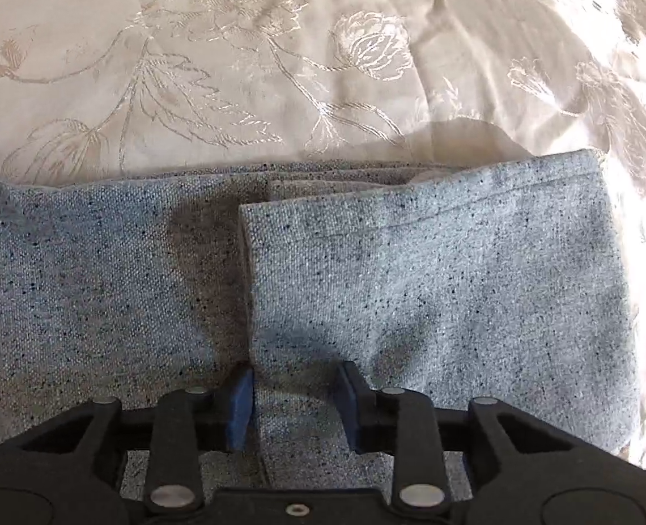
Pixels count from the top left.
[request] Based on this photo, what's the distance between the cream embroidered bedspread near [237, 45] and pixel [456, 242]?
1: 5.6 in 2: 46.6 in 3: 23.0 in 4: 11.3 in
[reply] 1
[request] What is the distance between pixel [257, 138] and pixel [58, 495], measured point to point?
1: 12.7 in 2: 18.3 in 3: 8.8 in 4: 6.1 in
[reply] 4
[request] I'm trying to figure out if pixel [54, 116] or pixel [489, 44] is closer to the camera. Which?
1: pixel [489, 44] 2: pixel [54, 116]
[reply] 2
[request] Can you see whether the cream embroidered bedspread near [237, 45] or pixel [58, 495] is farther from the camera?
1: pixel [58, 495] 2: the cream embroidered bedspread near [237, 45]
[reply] 2
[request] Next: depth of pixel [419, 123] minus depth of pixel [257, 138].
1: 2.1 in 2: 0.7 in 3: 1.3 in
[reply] 3
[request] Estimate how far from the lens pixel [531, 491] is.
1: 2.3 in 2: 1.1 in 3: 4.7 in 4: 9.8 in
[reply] 1
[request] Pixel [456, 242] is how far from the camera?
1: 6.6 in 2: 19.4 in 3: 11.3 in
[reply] 1
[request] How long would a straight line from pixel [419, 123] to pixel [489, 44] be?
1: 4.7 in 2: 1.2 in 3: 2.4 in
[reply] 1
